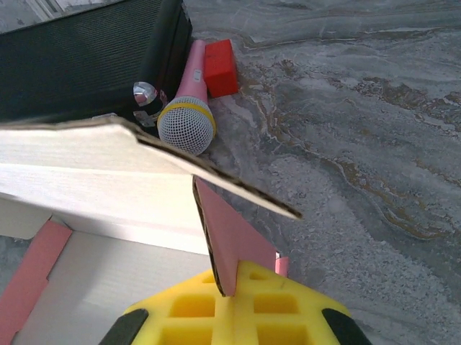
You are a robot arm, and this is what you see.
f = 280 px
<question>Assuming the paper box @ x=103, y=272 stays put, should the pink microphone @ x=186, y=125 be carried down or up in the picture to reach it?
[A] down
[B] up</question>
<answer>A</answer>
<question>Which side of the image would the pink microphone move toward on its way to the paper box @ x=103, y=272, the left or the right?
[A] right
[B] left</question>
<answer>B</answer>
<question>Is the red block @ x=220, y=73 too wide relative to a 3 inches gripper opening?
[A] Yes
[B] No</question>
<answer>B</answer>
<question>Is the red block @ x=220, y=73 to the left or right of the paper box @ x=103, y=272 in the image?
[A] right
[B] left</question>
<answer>A</answer>
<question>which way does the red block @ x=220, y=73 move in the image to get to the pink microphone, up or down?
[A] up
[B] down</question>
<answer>B</answer>
